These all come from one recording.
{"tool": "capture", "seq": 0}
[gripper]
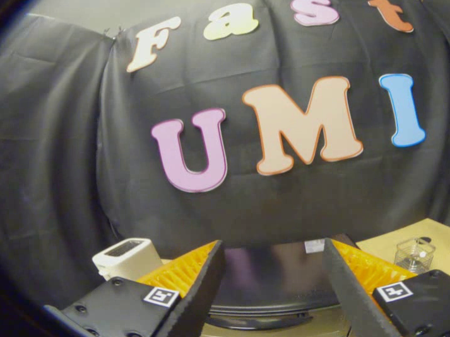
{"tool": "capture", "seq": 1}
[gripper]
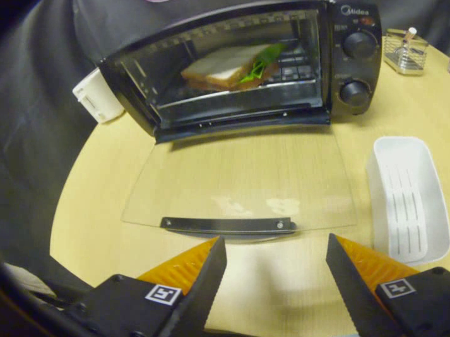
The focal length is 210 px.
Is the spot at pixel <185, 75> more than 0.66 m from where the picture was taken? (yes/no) No.
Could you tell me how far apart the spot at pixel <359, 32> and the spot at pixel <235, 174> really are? 0.247 m.
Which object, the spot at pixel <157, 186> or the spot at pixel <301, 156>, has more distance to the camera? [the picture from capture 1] The spot at pixel <157, 186>.
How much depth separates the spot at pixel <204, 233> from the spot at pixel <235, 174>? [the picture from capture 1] 0.061 m.
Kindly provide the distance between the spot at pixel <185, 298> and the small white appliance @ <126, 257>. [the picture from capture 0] 0.521 m.
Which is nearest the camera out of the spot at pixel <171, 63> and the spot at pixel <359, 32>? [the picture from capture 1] The spot at pixel <359, 32>.
